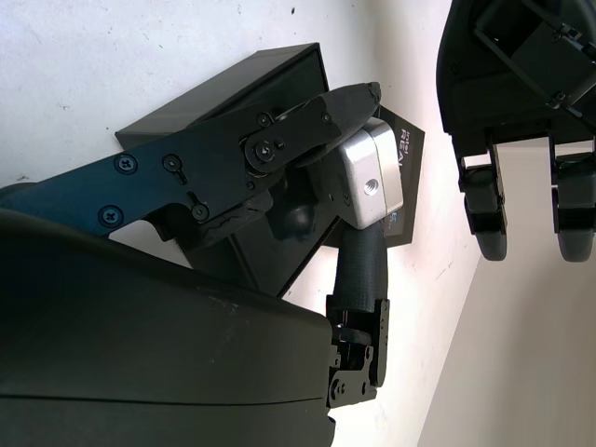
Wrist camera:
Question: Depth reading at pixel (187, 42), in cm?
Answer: Somewhere near 15.1 cm.

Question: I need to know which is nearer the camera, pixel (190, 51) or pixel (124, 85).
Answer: Pixel (124, 85) is nearer.

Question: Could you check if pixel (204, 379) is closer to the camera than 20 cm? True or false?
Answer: true

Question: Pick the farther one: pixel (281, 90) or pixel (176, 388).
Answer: Pixel (281, 90), it's more distant.

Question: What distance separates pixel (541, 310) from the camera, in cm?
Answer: Maybe 73.7 cm.

